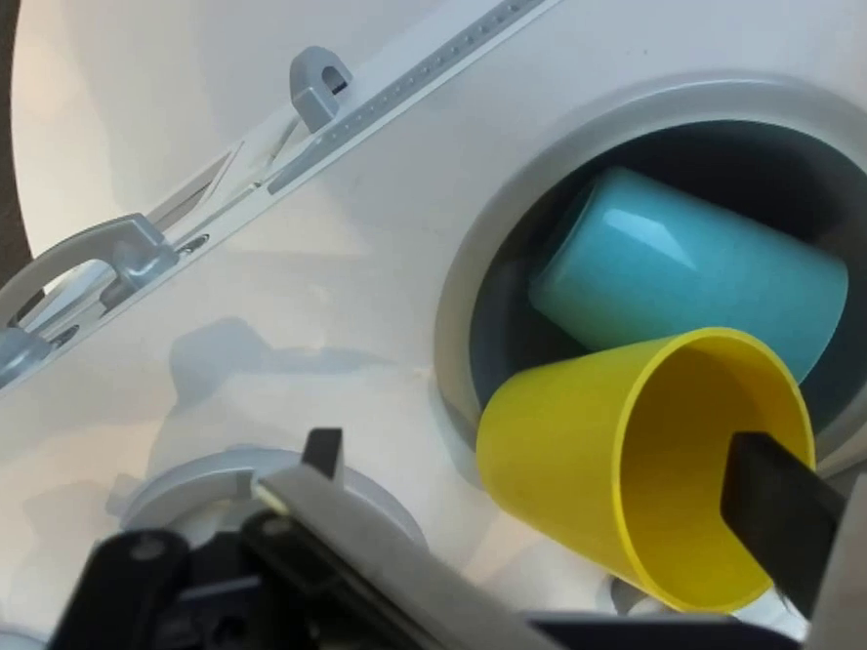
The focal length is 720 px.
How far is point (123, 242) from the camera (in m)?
0.34
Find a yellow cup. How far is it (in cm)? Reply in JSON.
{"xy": [613, 423], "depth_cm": 18.1}
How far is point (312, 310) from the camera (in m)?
0.24
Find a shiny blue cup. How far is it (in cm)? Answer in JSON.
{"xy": [665, 266], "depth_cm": 23.2}
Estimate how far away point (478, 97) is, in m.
0.20
